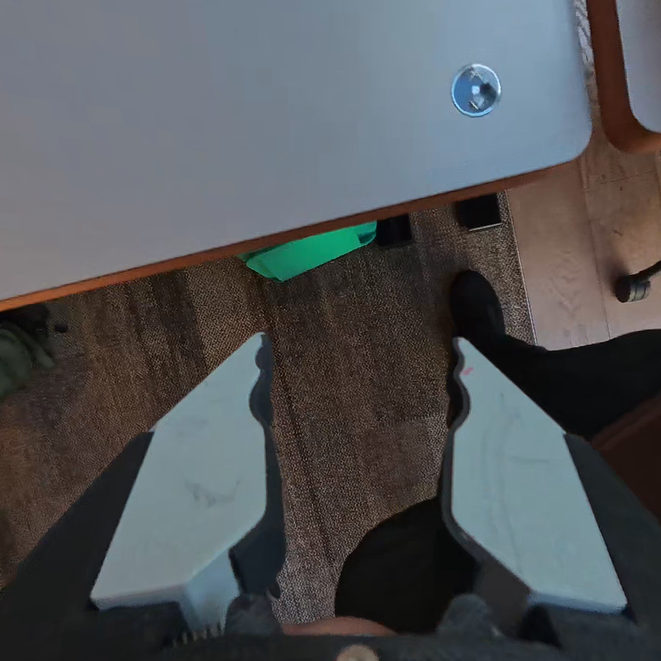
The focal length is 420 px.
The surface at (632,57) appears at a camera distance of 27.9 centimeters.
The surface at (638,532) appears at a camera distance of 6.3 centimeters.
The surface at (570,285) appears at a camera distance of 95.4 centimeters.
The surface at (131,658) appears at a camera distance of 5.2 centimeters.
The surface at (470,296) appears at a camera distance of 92.9 centimeters.
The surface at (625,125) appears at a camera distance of 28.7 centimeters.
